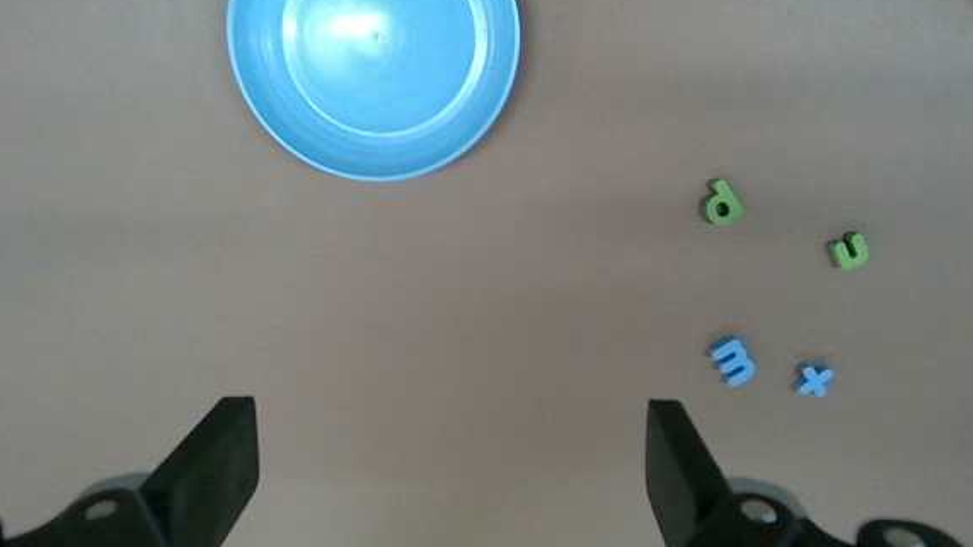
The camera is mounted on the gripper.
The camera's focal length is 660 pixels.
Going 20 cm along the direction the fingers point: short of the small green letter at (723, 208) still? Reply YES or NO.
YES.
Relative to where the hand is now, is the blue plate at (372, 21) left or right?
Left.
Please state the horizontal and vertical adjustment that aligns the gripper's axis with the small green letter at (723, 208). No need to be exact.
Right by 19 cm and up by 2 cm.
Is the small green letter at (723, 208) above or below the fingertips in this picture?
Above.
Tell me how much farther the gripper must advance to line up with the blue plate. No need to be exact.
About 32 cm.
